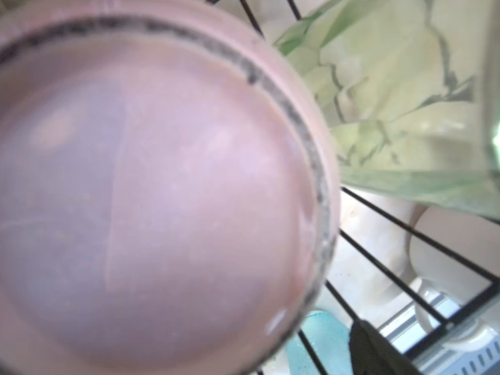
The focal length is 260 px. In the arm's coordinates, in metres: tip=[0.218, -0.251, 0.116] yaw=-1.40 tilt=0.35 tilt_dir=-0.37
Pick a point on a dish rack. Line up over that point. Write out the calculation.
Dish rack: pixel (446, 328)
Where the gripper would land: (215, 233)
Offset right in the image ~ 0.081 m
Offset up in the image ~ -0.003 m
Image right, in the arm's axes = (cos(yaw), sin(yaw)) = (cos(-1.40), sin(-1.40)) = (0.170, -0.985)
Image up, in the arm's axes = (-sin(yaw), cos(yaw)) = (0.985, 0.170)
Move = offset right * image right + offset up * image up = 0.081 * (0.170, -0.985) + (-0.003) * (0.985, 0.170) = (0.011, -0.080) m
Target = tip + move = (0.218, -0.251) + (0.011, -0.080) = (0.229, -0.331) m
Distance to move = sqrt(0.011**2 + (-0.080)**2) = 0.081 m
Lined up before moving (within 0.02 m)? 0.081 >= 0.02, so no
